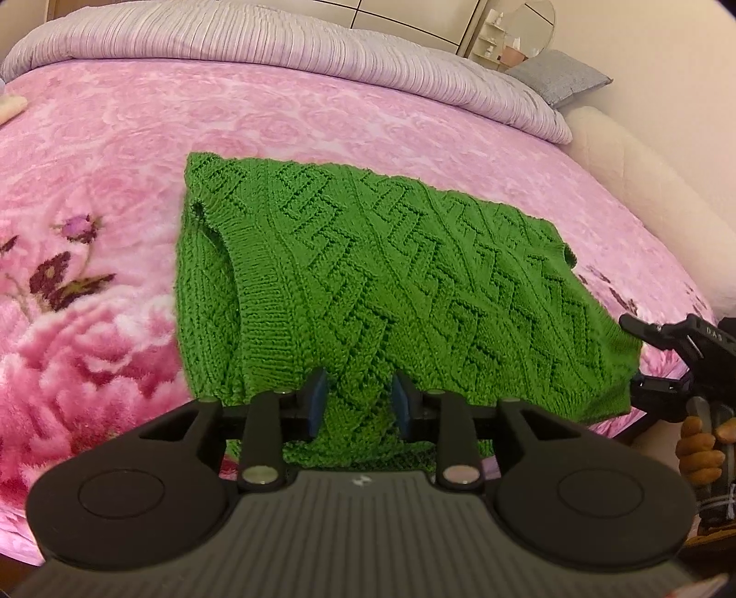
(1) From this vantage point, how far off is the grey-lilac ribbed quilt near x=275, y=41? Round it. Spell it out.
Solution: sixty-three centimetres
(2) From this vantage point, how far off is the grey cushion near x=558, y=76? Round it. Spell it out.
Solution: ninety-nine centimetres
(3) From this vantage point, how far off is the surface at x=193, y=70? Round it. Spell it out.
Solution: fifty-three centimetres
